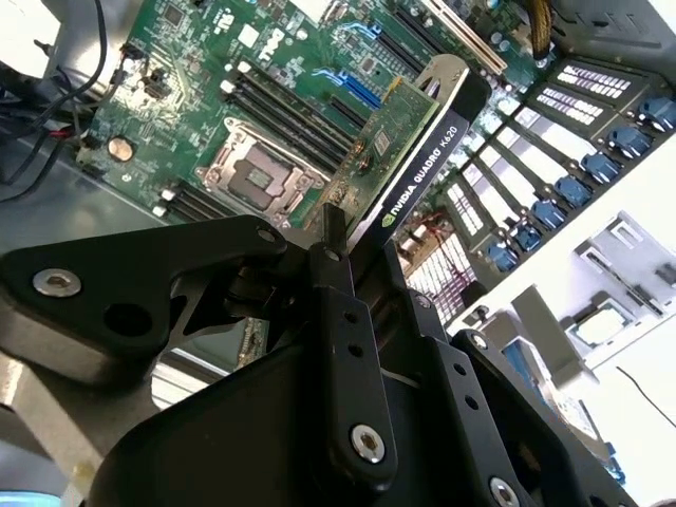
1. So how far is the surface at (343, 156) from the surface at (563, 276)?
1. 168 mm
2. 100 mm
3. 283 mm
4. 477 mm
3. 283 mm
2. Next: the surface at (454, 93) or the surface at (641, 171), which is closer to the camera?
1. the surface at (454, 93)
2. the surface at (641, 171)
1. the surface at (454, 93)
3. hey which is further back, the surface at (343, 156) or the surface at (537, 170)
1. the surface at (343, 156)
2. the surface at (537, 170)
1. the surface at (343, 156)
